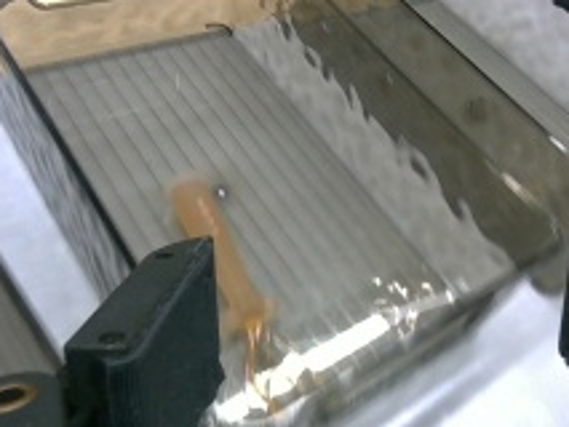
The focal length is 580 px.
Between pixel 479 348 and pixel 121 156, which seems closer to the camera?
pixel 479 348

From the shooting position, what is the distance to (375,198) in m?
0.315

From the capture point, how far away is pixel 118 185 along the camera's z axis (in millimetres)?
293

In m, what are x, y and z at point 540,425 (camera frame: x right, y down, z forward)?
(0.117, 0.097, 0.249)

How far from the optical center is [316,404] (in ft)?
0.571

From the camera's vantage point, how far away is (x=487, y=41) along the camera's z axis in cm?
44.5

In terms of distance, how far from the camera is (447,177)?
0.860 feet

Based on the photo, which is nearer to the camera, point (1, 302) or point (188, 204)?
point (1, 302)

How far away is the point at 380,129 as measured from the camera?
11.49 inches

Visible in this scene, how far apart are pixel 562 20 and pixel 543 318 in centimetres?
22.4

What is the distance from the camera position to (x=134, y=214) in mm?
284

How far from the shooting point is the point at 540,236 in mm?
225

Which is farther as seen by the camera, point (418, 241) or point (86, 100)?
point (86, 100)

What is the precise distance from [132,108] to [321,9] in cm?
11.5

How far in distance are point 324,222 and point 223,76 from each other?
12.0 cm

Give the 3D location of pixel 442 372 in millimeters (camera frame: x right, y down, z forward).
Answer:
(73, 73, 258)

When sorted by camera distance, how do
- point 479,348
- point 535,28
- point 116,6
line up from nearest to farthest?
point 479,348 < point 116,6 < point 535,28

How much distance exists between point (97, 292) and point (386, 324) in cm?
12.8

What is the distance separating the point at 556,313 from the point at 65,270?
0.241 meters

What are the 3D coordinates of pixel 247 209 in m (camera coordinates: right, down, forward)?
(-0.018, -0.002, 0.296)

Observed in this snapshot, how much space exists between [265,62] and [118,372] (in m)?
0.317

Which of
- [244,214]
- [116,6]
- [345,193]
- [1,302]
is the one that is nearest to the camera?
[1,302]

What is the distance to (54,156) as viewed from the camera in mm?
217
